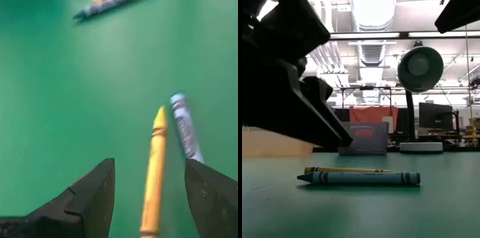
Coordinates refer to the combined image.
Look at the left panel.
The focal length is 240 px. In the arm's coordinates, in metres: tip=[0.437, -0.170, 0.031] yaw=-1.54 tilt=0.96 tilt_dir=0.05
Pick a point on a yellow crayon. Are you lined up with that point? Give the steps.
Yellow crayon: at (152, 177)
Going straight down, the gripper lands at: (149, 184)
Error right in the picture: about 0.002 m
Error up in the picture: about 0.004 m
Picture right, in the arm's axes = (cos(yaw), sin(yaw)) = (cos(-1.54), sin(-1.54)) = (0.031, -1.000)
Picture up, in the arm's axes = (-sin(yaw), cos(yaw)) = (1.000, 0.031)
Move = error right * picture right + error up * picture up = 0.002 * (0.031, -1.000) + 0.004 * (1.000, 0.031) = (0.004, -0.002) m
Goal = tip + move = (0.437, -0.170) + (0.004, -0.002) = (0.441, -0.172) m
Distance to move = sqrt(0.004^2 + (-0.002)^2) = 0.004 m
Lined up (within 0.02 m)? 0.004 < 0.02, so yes
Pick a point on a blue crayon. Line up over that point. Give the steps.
Blue crayon: at (185, 129)
Going straight down, the gripper lands at: (149, 184)
Error right in the picture: about 0.024 m
Error up in the picture: about 0.034 m
Picture right, in the arm's axes = (cos(yaw), sin(yaw)) = (cos(-1.54), sin(-1.54)) = (0.031, -1.000)
Picture up, in the arm's axes = (-sin(yaw), cos(yaw)) = (1.000, 0.031)
Move = error right * picture right + error up * picture up = 0.024 * (0.031, -1.000) + 0.034 * (1.000, 0.031) = (0.035, -0.023) m
Goal = tip + move = (0.437, -0.170) + (0.035, -0.023) = (0.472, -0.193) m
Distance to move = sqrt(0.035^2 + (-0.023)^2) = 0.042 m
Lined up before the move (within 0.02 m)? 0.042 >= 0.02, so no
